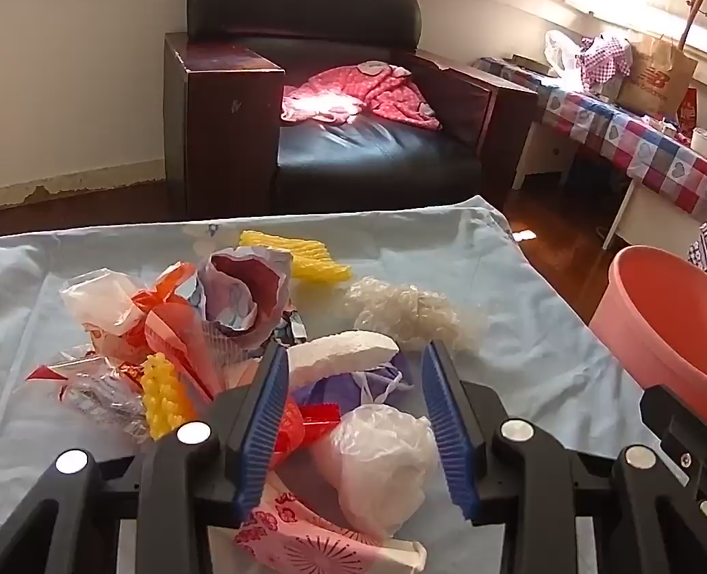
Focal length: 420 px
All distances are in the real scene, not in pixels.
The vector from pixel (700, 213) to pixel (505, 373) has a length of 135.1 cm.
From the viewpoint of this photo, pixel (189, 189) is 74.8 cm away.
Of pixel (661, 354) and pixel (635, 468), the lower depth value goes to pixel (635, 468).
The segment joining pixel (635, 468) and pixel (661, 354) has a length of 28.5 cm.
The camera sees pixel (297, 327) at a depth of 26.9 cm.
Checking pixel (505, 373) against pixel (700, 213), the one with less depth is pixel (505, 373).
Along the camera's viewing axis, pixel (308, 81) is 111.8 cm out.
Going straight from pixel (297, 327) to pixel (308, 81) covers 105.5 cm.
